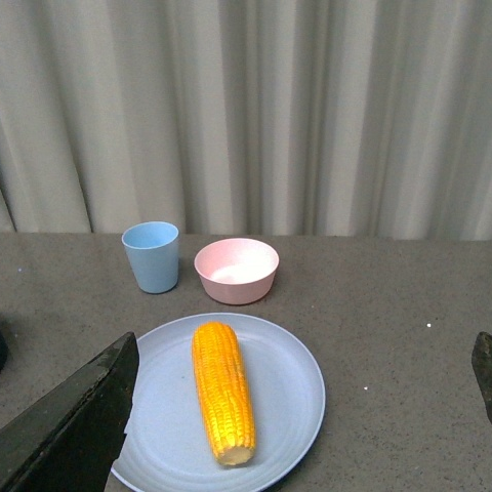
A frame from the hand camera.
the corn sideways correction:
Left by 49 mm
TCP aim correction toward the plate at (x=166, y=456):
Left by 96 mm, then down by 271 mm
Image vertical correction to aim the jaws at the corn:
Down
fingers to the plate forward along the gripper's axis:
145 mm
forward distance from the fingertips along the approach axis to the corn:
195 mm
